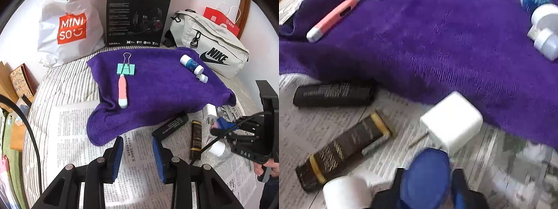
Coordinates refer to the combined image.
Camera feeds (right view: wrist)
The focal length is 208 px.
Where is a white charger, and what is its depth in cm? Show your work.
Position in the image: (452, 125)
Edge pixels: (437, 103), (468, 142)
Span in pixels = √((468 − 437)² + (142 − 103)²) = 50 px
Actual span ≈ 2.9 cm
Depth = focal length × actual span / span in pixels = 208 × 2.9 / 50 = 12.1 cm
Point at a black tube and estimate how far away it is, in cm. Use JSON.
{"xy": [333, 94], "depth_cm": 15.2}
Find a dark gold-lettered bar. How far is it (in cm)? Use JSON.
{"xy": [345, 150], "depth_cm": 12.9}
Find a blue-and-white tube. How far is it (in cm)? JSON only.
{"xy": [540, 3], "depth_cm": 15.6}
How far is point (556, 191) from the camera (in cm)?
11.5
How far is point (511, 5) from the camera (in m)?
0.20
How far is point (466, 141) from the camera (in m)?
0.12
